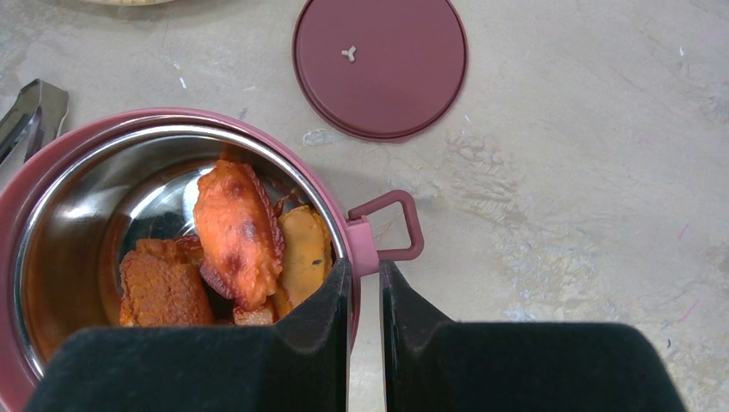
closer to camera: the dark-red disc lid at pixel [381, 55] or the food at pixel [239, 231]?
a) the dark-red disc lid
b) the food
b)

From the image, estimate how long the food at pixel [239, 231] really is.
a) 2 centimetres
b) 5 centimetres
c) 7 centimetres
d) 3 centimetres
c)

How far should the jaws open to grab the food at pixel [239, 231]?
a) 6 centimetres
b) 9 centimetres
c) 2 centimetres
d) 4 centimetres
d)

